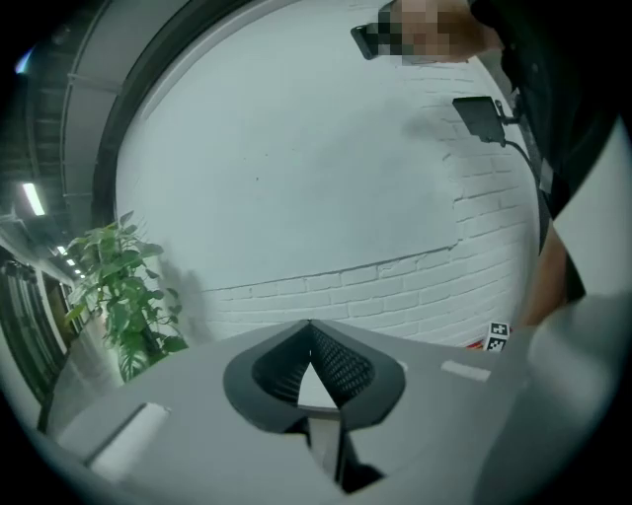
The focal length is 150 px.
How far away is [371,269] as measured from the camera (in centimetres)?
44.1

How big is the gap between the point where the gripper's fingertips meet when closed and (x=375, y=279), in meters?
0.380

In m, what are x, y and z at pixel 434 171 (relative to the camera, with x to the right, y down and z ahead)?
(0.355, -0.243, 0.349)

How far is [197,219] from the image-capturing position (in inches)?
20.62

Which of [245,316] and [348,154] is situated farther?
[245,316]

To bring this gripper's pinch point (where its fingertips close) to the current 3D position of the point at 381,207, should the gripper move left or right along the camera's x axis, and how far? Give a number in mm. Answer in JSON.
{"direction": "right", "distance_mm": 180}

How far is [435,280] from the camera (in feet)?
1.336

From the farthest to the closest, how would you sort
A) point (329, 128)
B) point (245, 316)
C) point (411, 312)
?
point (245, 316) → point (411, 312) → point (329, 128)

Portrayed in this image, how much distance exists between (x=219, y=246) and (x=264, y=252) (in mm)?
204

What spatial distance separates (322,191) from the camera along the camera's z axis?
42.3 cm

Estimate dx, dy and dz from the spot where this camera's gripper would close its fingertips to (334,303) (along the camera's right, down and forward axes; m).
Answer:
(0.052, 0.122, 0.373)

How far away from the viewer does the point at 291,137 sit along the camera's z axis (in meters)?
0.403

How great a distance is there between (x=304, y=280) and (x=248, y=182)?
0.384m

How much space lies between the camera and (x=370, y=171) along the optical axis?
15.21 inches

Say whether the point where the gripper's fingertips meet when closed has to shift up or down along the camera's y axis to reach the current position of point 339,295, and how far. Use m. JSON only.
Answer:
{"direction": "down", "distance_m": 0.092}

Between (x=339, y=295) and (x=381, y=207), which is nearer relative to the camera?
(x=381, y=207)

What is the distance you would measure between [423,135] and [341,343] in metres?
0.575

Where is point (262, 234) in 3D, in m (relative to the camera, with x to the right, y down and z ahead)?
(-0.182, -0.057, 0.481)

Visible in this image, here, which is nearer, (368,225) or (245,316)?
(368,225)

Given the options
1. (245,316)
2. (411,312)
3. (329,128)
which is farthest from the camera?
(245,316)

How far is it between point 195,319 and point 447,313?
3.867 feet

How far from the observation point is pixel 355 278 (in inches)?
17.89

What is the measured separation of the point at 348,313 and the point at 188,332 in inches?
39.37

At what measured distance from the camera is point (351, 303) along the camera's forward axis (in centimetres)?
47.3

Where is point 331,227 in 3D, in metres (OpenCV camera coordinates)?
(0.044, -0.071, 0.438)

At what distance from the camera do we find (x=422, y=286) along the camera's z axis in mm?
419

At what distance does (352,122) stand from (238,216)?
19.04 inches
